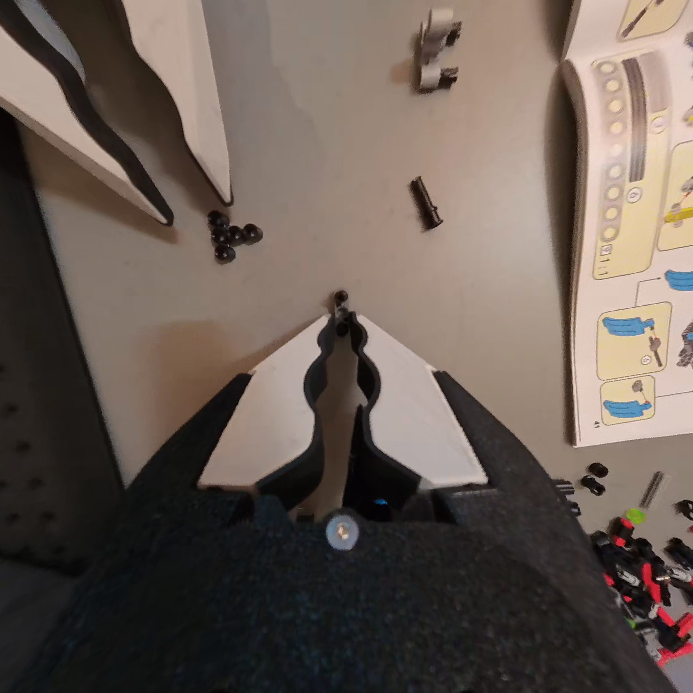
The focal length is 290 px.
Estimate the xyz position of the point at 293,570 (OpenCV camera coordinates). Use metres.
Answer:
(-0.009, 0.036, 0.047)

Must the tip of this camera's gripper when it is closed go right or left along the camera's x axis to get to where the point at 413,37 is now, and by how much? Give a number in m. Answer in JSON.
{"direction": "right", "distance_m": 0.030}

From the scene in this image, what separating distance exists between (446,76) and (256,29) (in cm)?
8.7

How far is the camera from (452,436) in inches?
2.91

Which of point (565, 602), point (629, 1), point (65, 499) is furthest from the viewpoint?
point (65, 499)

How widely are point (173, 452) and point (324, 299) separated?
10.2 centimetres

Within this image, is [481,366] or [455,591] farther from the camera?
[481,366]

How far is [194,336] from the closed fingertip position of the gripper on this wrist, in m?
0.085

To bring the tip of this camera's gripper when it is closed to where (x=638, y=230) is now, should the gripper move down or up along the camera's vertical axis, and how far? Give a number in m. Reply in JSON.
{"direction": "up", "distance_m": 0.037}

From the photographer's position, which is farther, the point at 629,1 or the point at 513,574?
the point at 629,1

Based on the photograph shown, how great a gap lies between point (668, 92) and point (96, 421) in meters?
0.312

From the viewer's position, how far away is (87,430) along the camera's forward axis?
0.539 ft

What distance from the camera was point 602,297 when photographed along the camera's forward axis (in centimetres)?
14.1

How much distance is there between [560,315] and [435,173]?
0.096 m

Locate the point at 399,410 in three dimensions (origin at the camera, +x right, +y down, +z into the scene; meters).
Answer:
(0.015, 0.018, 0.081)

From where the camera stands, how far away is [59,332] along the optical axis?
0.154 m

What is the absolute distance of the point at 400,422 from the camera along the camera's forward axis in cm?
7.8

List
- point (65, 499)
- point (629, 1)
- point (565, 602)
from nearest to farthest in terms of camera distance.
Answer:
point (565, 602), point (629, 1), point (65, 499)

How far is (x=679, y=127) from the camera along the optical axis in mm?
117

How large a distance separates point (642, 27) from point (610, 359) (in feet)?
0.461

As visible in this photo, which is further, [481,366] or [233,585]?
[481,366]

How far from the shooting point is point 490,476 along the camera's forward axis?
64 millimetres

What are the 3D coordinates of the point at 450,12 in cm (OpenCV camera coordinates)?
(3.8, -12.2, 10.6)

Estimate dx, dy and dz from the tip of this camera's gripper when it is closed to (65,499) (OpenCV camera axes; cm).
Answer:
(-15.7, 10.1, 1.1)

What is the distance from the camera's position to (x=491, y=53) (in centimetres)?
12.7

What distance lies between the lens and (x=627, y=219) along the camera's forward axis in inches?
5.05

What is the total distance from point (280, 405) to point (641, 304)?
6.93 inches
